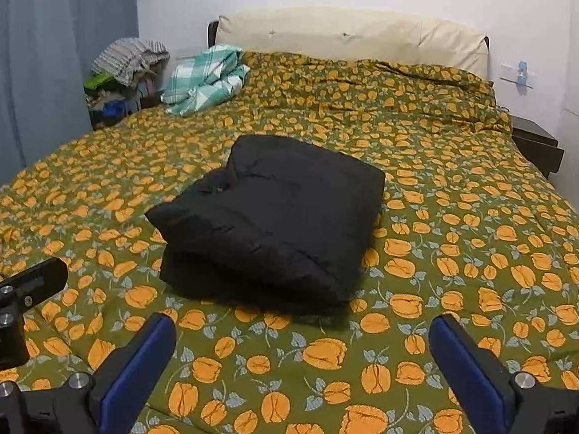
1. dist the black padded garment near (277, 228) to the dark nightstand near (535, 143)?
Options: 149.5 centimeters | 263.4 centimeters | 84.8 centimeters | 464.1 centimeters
149.5 centimeters
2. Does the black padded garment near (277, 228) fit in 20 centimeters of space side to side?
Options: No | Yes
No
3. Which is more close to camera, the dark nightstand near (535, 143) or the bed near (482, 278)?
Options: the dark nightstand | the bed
the bed
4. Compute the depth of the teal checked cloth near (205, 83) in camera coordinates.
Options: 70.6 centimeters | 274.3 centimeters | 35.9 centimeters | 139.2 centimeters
139.2 centimeters
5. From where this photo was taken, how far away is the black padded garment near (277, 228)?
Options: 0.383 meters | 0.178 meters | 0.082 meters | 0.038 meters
0.383 meters
